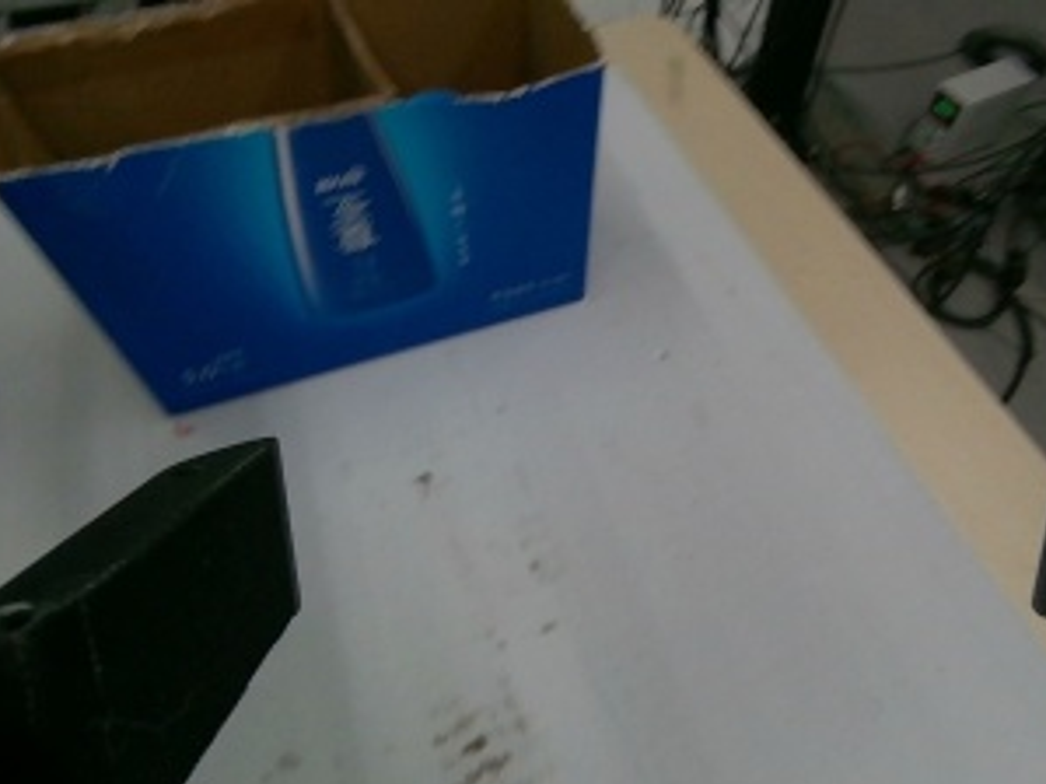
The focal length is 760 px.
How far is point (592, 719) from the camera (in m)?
0.341
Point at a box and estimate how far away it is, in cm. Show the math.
Location: (292, 169)
Edges: (32, 234), (596, 132)
Span in pixels = √((596 − 32)² + (234 − 132)²) = 573 px
Real span ≈ 24.2 cm
Depth = focal length × real span ÷ span in pixels = 760 × 24.2 ÷ 573 = 32.1 cm
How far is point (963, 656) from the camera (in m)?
0.363
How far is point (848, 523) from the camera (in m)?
0.398
